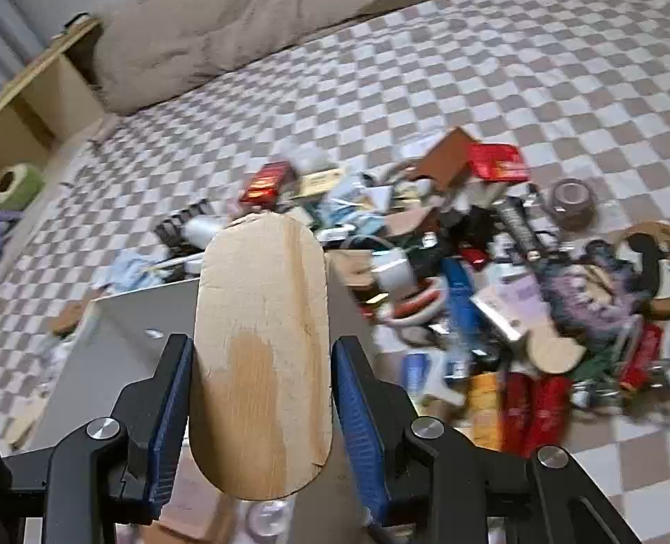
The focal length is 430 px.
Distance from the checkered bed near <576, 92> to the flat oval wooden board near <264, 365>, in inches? Going straight from the flat oval wooden board near <264, 365> to the checkered bed near <576, 92> covers 21.5 inches.
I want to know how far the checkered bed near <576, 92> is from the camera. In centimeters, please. The checkered bed near <576, 92> lies at roughly 46.2 centimeters from the camera.
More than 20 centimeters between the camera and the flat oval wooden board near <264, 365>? No
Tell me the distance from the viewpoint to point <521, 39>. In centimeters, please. Point <521, 39> sits 57.0 centimeters from the camera.
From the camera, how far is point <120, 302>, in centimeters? Point <120, 302> sits 37.7 centimeters from the camera.
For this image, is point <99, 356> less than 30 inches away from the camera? Yes
